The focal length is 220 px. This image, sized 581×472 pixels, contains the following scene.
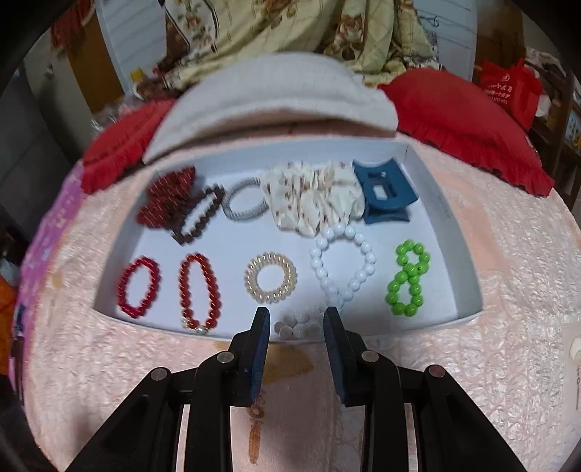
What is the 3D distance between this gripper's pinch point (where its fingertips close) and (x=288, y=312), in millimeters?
34

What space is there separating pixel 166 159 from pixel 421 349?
0.43m

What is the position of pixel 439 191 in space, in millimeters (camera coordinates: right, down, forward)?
(139, -63, 172)

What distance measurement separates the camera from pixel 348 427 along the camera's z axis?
11.4 cm

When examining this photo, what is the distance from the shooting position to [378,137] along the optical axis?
0.888 feet

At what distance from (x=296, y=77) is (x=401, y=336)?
0.34m

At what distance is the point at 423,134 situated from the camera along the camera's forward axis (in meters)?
0.26

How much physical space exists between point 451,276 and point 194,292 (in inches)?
8.70

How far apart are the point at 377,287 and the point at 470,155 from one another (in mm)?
277

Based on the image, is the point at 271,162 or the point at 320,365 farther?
the point at 271,162

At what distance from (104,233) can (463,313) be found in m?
0.44

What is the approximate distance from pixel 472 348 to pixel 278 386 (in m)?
0.15

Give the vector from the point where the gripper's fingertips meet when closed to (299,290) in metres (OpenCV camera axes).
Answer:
(0.004, -0.012, 0.041)

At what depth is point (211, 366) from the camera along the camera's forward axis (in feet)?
0.24

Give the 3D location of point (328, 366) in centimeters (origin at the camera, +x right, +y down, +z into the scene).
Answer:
(2.4, 7.4, 13.9)

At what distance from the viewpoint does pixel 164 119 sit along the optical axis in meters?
0.32

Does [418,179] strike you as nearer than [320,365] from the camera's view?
No

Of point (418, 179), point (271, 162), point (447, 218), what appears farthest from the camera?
point (271, 162)

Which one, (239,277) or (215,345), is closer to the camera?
(215,345)

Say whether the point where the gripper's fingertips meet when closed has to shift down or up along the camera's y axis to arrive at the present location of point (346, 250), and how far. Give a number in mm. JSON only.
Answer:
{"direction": "up", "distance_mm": 43}

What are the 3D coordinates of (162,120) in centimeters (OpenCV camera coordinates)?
(-26.2, -27.7, 33.1)

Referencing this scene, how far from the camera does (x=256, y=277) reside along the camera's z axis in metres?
0.18

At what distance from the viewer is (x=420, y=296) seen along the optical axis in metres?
0.15

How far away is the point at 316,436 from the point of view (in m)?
0.11

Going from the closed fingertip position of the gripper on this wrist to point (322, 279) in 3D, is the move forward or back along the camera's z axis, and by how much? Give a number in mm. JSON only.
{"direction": "forward", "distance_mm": 43}

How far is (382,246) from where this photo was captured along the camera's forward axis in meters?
0.18

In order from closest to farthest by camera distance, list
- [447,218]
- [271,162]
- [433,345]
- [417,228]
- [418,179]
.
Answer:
1. [433,345]
2. [447,218]
3. [417,228]
4. [418,179]
5. [271,162]
